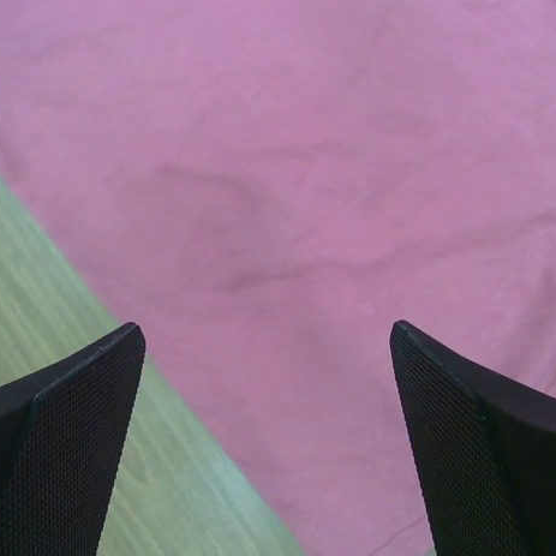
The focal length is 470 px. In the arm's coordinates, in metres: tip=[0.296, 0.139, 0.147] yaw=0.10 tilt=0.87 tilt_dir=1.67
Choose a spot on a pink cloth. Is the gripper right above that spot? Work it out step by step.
Pink cloth: at (278, 168)
Going straight down, the gripper lands at: (271, 302)
Gap right in the picture ≈ 0.004 m
Gap up in the picture ≈ 0.079 m
Picture right, in the arm's axes = (cos(yaw), sin(yaw)) = (cos(0.10), sin(0.10)) = (0.995, 0.100)
Picture up, in the arm's axes = (-sin(yaw), cos(yaw)) = (-0.100, 0.995)
Move = gap right × picture right + gap up × picture up = 0.004 × (0.995, 0.100) + 0.079 × (-0.100, 0.995) = (-0.004, 0.079) m
New position = tip + move = (0.296, 0.139) + (-0.004, 0.079) = (0.292, 0.218) m
Distance to move = √((-0.004)² + 0.079²) = 0.079 m
Lined up (within 0.02 m)? 0.079 ≥ 0.02, so no
